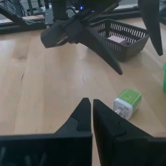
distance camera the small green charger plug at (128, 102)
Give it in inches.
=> 9.4 in
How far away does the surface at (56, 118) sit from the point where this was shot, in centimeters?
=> 25.7 cm
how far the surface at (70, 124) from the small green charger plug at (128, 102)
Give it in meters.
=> 0.188 m
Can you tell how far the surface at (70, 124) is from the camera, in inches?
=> 2.6 in
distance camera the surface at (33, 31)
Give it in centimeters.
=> 56.3 cm
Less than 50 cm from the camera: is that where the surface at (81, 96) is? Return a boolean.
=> true
